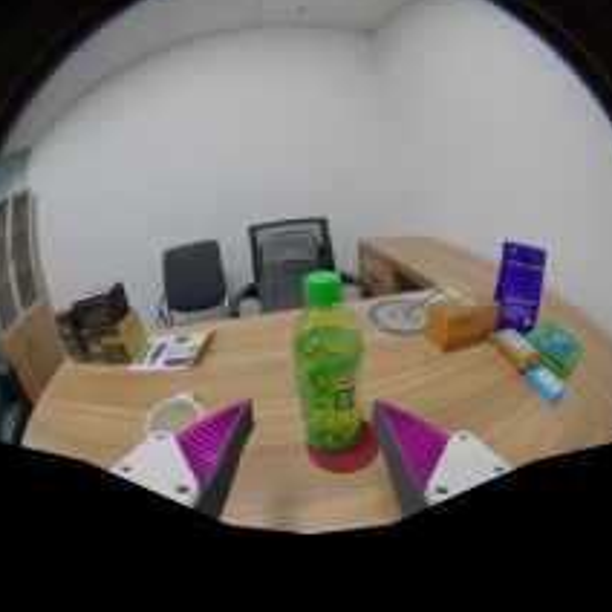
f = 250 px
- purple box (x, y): (521, 281)
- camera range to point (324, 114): 129.5 cm
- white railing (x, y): not found
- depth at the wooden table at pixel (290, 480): 22.7 cm
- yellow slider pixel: no yellow slider in view
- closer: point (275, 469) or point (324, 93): point (275, 469)
